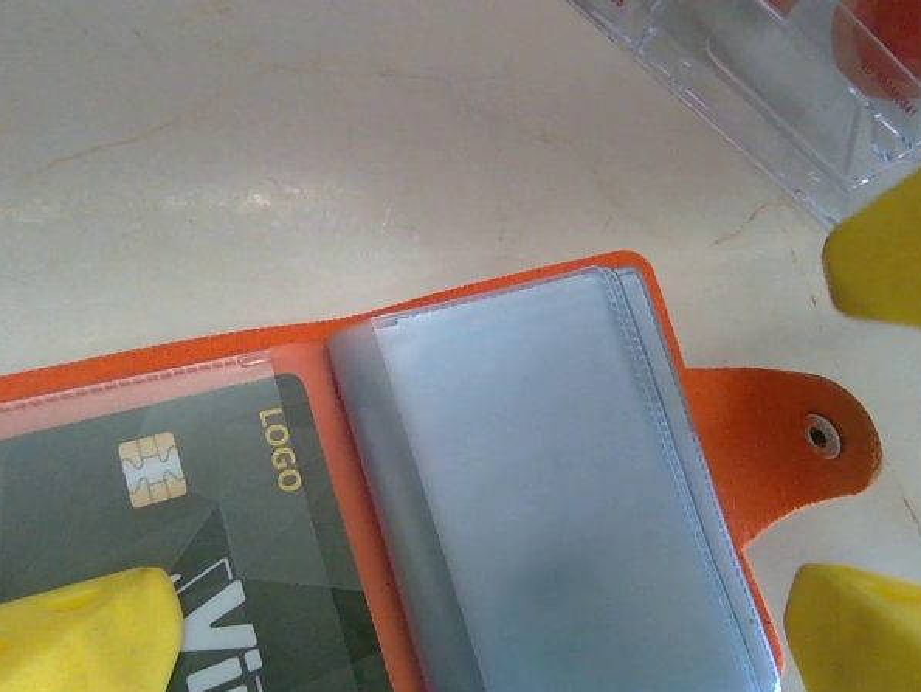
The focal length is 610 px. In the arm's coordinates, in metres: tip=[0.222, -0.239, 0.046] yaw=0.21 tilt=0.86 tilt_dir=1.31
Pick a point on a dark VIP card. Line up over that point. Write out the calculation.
Dark VIP card: pixel (206, 512)
Where the gripper would land: (434, 593)
Offset right in the picture ≈ -0.039 m
Offset up in the picture ≈ 0.013 m
Picture right, in the arm's axes = (cos(yaw), sin(yaw)) = (cos(0.21), sin(0.21)) = (0.978, 0.208)
Picture up, in the arm's axes = (-sin(yaw), cos(yaw)) = (-0.208, 0.978)
Move = offset right * picture right + offset up * picture up = -0.039 * (0.978, 0.208) + 0.013 * (-0.208, 0.978) = (-0.041, 0.005) m
Goal = tip + move = (0.222, -0.239) + (-0.041, 0.005) = (0.181, -0.234) m
Distance to move = sqrt((-0.041)^2 + 0.005^2) = 0.041 m
Lined up before the move (within 0.02 m)? 0.041 >= 0.02, so no
